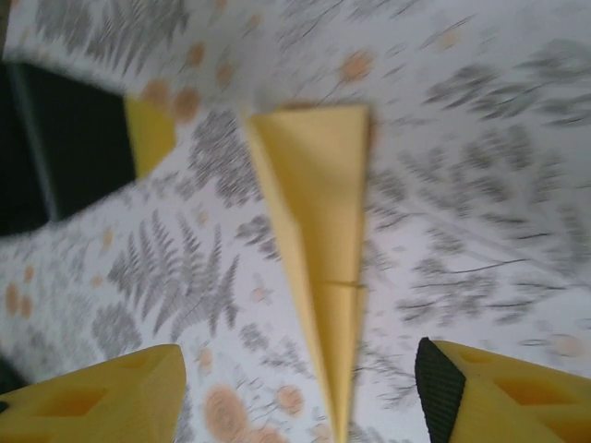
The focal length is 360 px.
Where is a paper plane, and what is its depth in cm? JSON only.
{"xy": [319, 221], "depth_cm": 20.6}
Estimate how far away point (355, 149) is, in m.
0.201
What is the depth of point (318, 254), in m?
0.205
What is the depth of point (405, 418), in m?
0.180
